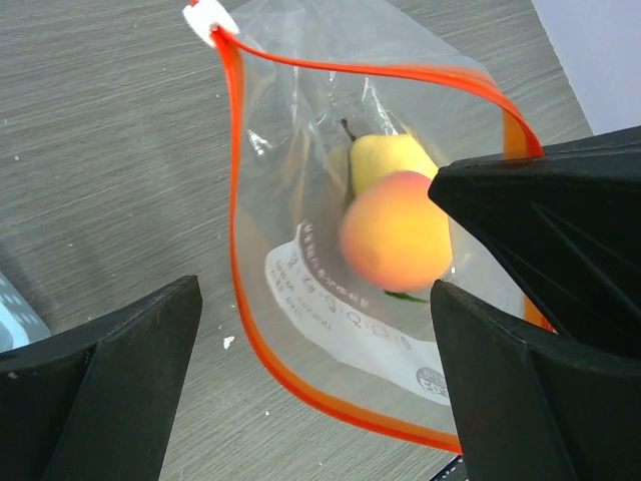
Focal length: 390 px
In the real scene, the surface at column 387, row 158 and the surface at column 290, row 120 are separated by 9.8 centimetres, point to point.
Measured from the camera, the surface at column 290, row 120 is 34.4 centimetres away.
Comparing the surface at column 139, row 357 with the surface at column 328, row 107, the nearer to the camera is the surface at column 139, row 357.
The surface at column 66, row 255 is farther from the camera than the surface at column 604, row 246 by 17.0 centimetres.
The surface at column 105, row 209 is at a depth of 28.4 centimetres.
